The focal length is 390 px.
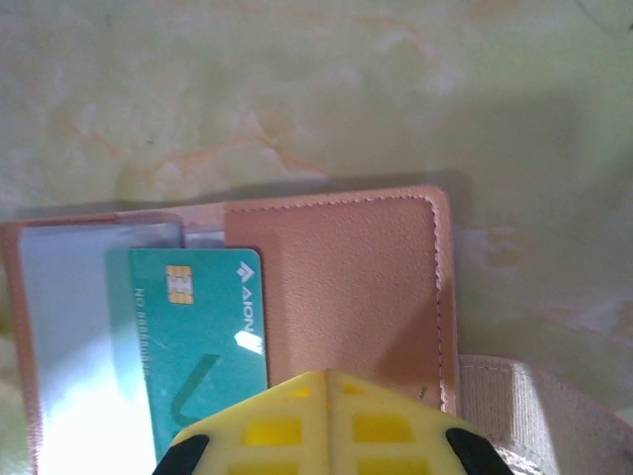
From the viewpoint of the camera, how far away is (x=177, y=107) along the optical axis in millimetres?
118

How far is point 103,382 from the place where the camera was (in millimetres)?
132

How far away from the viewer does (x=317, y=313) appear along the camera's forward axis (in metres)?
0.106

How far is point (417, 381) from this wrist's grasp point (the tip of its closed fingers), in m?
0.024

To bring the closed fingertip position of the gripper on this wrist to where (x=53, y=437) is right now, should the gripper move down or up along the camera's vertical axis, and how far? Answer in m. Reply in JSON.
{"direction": "down", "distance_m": 0.039}

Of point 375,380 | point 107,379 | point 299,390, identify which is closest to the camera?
point 299,390

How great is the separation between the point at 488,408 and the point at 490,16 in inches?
3.61

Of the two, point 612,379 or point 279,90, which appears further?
point 279,90

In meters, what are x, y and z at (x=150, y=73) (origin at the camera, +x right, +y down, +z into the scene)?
(-0.053, -0.052, 0.121)

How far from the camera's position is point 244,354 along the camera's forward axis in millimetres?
111

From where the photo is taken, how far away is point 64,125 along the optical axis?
0.446 feet

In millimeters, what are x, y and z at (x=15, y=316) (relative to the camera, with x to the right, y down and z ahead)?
(-116, 30, 145)

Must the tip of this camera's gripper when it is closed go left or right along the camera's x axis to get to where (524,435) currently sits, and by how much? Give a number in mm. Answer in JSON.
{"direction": "right", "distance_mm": 47}

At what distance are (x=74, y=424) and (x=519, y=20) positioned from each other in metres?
0.186

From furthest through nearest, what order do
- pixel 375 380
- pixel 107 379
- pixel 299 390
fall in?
pixel 107 379
pixel 375 380
pixel 299 390

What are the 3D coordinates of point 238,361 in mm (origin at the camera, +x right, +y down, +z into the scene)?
(-23, 36, 112)

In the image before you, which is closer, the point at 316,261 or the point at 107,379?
the point at 316,261

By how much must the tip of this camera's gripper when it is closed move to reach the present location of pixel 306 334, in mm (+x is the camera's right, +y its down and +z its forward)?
(-5, -10, 14)

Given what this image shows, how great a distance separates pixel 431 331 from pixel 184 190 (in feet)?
0.273

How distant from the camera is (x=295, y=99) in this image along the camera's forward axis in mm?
104

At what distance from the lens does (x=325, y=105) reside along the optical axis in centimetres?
10.1

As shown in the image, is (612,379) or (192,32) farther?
(192,32)

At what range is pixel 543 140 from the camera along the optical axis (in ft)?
0.276

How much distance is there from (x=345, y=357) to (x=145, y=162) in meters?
0.087

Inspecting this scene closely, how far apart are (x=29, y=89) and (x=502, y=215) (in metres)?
0.166

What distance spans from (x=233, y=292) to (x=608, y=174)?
95mm

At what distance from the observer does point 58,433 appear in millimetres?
143
